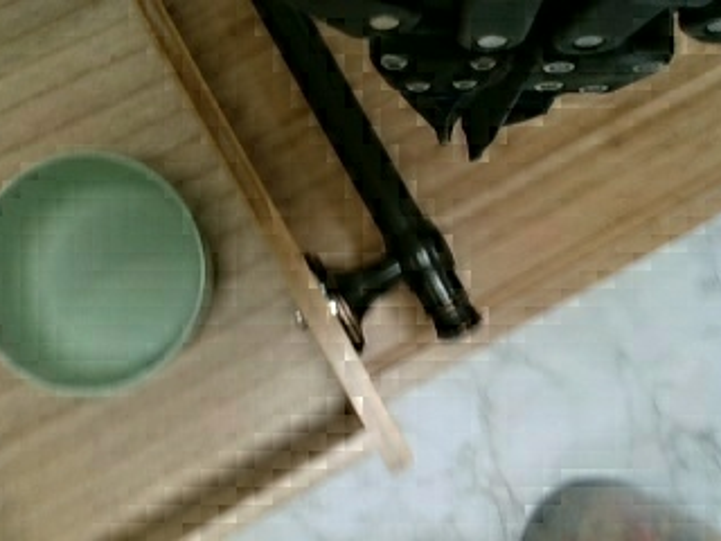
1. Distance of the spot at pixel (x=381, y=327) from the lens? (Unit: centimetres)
approximately 39.8 centimetres
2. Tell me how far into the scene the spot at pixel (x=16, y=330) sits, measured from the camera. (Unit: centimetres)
approximately 34.7 centimetres
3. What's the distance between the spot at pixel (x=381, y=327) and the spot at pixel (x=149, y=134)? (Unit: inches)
approximately 6.8 inches
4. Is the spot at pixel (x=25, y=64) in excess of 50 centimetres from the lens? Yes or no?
no
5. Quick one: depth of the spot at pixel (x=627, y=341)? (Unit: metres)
approximately 0.420 metres
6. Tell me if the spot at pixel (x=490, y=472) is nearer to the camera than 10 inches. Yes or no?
no
